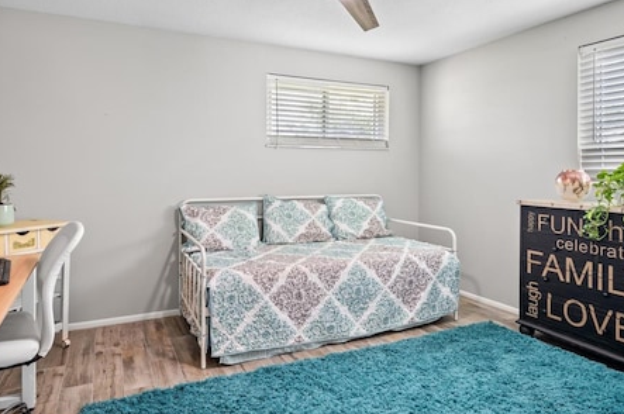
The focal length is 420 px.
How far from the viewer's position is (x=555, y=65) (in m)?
3.18

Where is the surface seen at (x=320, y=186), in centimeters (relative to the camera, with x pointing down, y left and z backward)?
(-19, -7, -395)

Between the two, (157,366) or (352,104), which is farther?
(352,104)

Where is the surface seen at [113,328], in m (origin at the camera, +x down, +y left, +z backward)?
(0.91, 1.48, -3.08)

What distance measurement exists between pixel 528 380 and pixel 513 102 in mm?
2219

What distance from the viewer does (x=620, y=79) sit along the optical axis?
282 centimetres

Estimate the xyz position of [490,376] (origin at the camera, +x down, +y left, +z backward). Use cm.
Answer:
(93, -98, -235)

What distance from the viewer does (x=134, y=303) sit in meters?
3.23

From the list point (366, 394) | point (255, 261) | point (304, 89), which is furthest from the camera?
point (304, 89)

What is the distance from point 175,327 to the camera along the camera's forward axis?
3111 mm

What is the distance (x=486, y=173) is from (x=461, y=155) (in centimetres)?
34

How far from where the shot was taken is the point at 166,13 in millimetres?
2905

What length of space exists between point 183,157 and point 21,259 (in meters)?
1.57

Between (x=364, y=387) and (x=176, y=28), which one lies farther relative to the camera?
(x=176, y=28)

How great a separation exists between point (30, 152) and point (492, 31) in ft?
11.9

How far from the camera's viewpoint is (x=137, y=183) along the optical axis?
321cm

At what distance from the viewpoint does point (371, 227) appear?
3.79 meters

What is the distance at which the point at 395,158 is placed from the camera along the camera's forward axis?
4335 millimetres

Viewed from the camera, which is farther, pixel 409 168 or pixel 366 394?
pixel 409 168

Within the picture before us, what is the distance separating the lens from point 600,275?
2525mm

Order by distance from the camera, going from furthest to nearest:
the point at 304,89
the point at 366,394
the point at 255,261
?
the point at 304,89 > the point at 255,261 > the point at 366,394

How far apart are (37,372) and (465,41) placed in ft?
13.0

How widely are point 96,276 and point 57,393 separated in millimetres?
1115
